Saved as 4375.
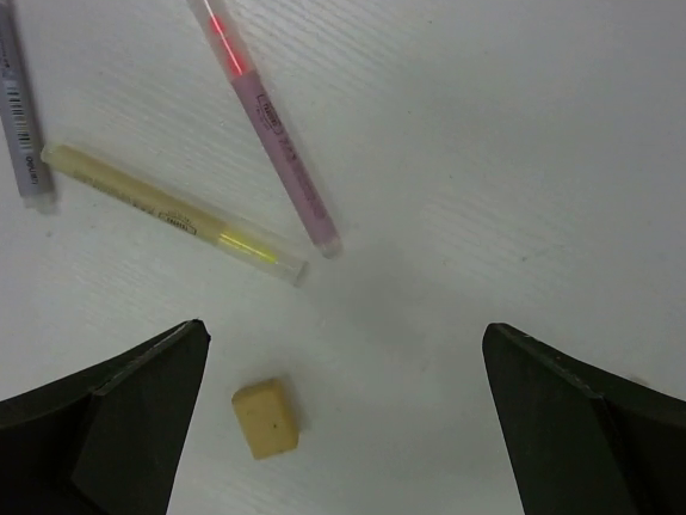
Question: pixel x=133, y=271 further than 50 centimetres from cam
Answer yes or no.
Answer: No.

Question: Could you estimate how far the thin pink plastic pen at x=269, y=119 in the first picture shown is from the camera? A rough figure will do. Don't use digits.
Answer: Twenty centimetres.

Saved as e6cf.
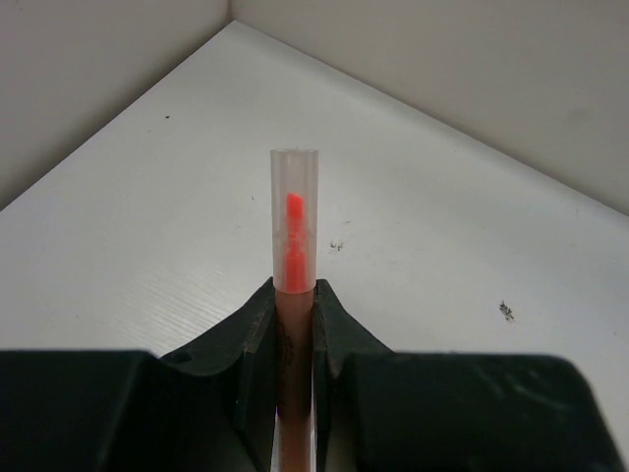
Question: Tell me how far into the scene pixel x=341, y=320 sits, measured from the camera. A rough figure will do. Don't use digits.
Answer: Ten centimetres.

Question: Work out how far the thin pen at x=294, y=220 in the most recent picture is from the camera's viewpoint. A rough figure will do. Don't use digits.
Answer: Ten centimetres.

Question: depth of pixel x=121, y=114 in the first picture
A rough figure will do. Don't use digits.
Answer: Twenty centimetres.

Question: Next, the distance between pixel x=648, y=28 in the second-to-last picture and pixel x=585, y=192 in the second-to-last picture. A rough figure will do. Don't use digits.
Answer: Seven centimetres.

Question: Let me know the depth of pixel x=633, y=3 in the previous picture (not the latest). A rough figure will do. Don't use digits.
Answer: Nineteen centimetres.

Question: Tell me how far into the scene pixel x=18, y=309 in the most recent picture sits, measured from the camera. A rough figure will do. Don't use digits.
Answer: Thirty centimetres.

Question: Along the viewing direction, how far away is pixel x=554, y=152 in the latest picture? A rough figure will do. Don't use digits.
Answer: Fifty-four centimetres.

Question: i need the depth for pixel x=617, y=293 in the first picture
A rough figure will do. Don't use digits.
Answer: Twenty-two centimetres.

